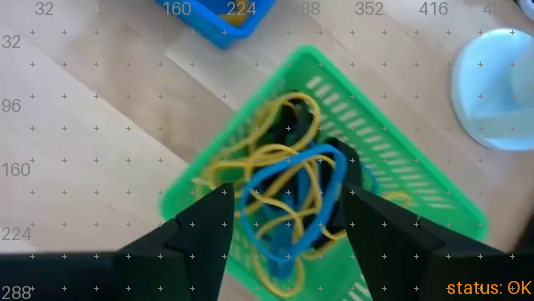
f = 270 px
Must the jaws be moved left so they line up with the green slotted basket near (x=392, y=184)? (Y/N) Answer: N
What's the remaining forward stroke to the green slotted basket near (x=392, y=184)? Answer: ~2.8 in
